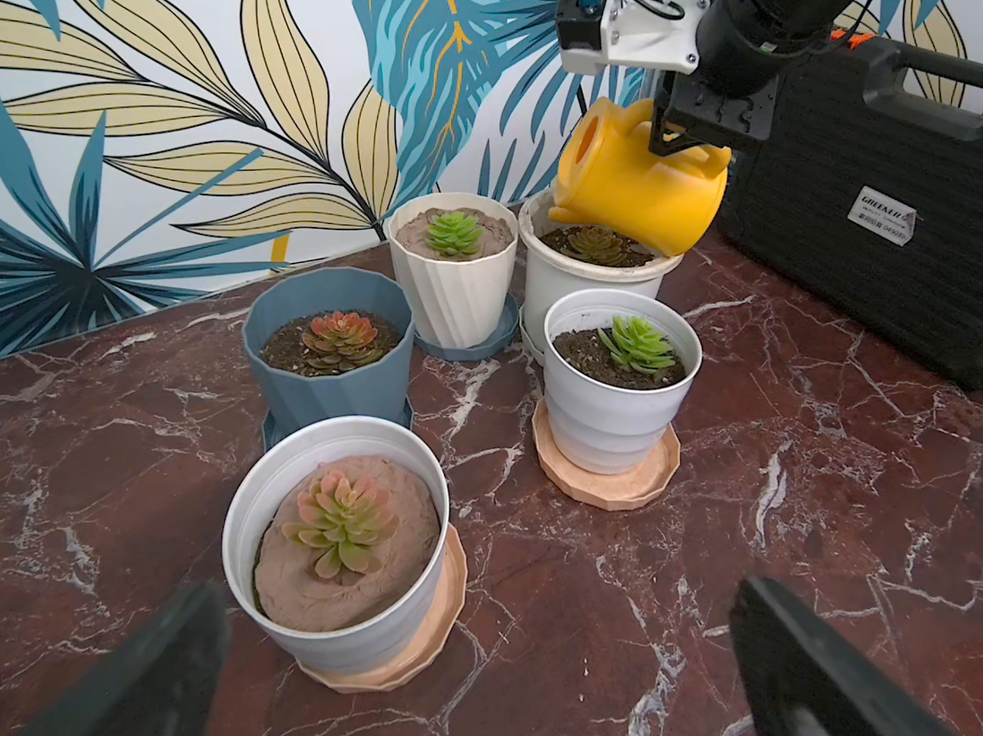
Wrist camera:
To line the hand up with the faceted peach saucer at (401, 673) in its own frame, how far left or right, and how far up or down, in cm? Left by 5.1 centimetres and down by 27.9 centimetres
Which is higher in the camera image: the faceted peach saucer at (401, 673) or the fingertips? The fingertips
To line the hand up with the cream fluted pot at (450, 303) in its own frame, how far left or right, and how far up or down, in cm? Left by 2.8 centimetres and down by 16.0 centimetres
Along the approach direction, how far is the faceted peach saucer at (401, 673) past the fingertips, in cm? Roughly 14.8 centimetres
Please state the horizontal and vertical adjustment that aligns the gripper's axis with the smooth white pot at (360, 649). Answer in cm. Left by 6.3 centimetres and down by 19.8 centimetres
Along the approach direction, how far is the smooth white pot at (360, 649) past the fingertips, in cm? Roughly 11.4 centimetres
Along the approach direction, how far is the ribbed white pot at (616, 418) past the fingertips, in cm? Roughly 26.9 centimetres
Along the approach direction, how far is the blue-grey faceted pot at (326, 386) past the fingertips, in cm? Roughly 25.7 centimetres
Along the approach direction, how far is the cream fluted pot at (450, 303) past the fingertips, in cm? Roughly 41.7 centimetres
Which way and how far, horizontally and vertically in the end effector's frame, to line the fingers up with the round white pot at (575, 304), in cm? Right by 9.1 centimetres and down by 14.1 centimetres
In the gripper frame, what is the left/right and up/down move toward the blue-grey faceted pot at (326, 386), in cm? Left by 11.0 centimetres and down by 14.1 centimetres
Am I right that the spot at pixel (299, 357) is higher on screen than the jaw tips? Yes
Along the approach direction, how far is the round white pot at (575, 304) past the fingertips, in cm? Roughly 37.8 centimetres
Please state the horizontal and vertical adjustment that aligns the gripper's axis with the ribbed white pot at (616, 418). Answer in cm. Right by 10.8 centimetres and down by 17.7 centimetres
